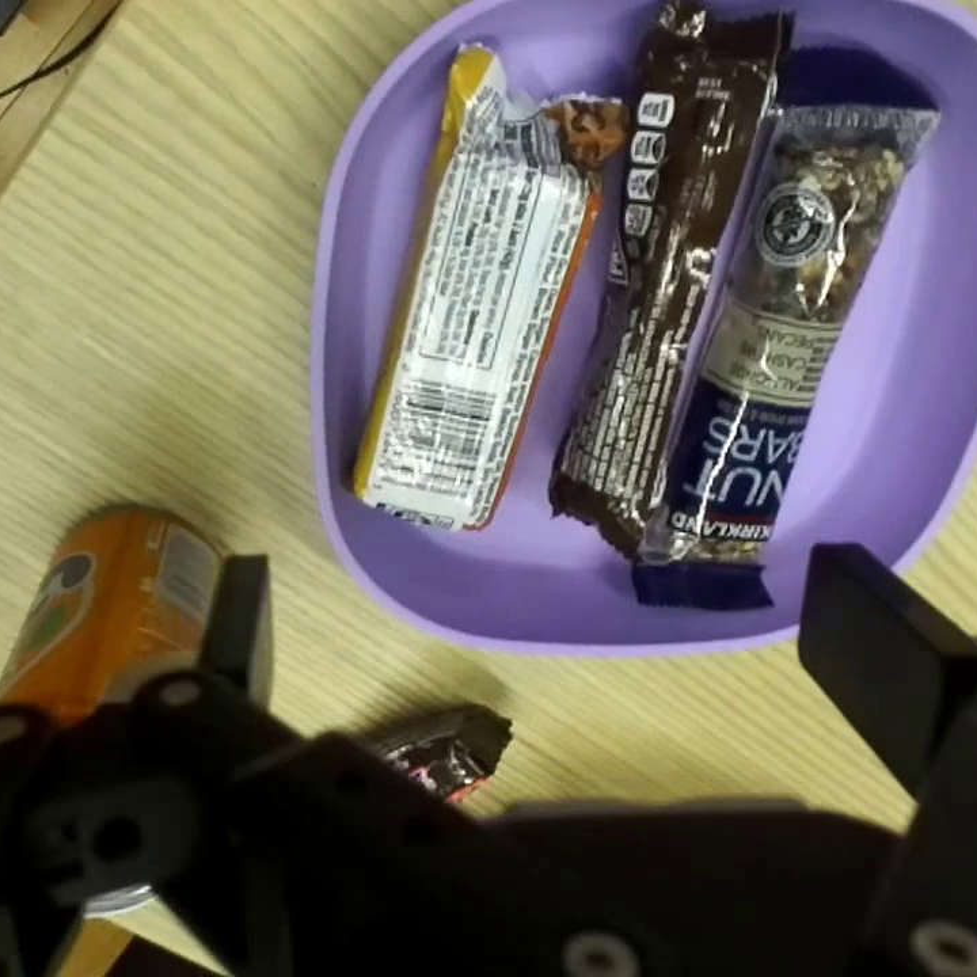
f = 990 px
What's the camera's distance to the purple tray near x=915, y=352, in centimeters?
28.4 cm
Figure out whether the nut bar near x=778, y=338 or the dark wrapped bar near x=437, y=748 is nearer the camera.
the nut bar
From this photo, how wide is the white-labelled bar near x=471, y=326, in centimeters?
3.9 cm
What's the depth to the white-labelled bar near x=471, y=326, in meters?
0.251 m
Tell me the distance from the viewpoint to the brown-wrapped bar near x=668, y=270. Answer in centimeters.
24.2 cm
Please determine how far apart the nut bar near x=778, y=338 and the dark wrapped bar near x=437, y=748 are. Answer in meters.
0.161 m
